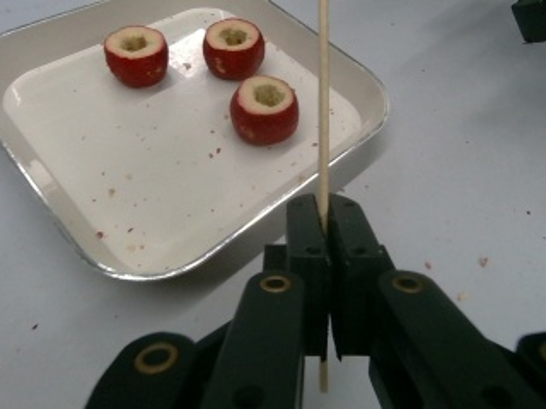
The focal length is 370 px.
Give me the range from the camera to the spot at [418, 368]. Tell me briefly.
The distance between the lens and the spot at [418, 368] is 5.3 cm.
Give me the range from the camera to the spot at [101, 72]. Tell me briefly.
The distance between the lens and the spot at [101, 72] is 18.7 cm.
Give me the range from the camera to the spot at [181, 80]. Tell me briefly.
The distance between the lens and the spot at [181, 80] is 18.8 cm.
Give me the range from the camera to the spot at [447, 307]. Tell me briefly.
The distance between the lens and the spot at [447, 307] is 6.1 cm.
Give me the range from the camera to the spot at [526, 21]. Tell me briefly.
The distance between the lens and the spot at [526, 21] is 15.9 cm.
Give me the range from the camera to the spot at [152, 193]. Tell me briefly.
The distance between the lens and the spot at [152, 193] is 15.3 cm.
